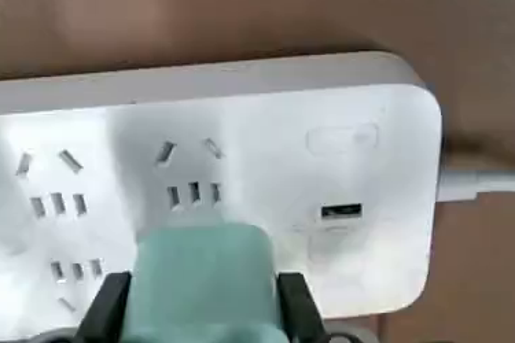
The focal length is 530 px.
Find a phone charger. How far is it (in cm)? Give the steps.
Pixel: (202, 324)
Opposite edges: (125, 315), (277, 305)
Size in the image = √((277 − 125)² + (315 − 305)²) = 152 px
True size ≈ 3.8 cm
Distance from the camera = focal length × true size / size in the image = 530 × 3.8 / 152 = 13.2 cm
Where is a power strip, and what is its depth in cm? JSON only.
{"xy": [116, 147], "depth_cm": 15.1}
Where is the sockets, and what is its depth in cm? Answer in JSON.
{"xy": [69, 205], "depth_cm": 15.9}
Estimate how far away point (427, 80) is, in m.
0.177
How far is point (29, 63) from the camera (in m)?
0.167
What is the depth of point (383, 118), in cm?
14.9
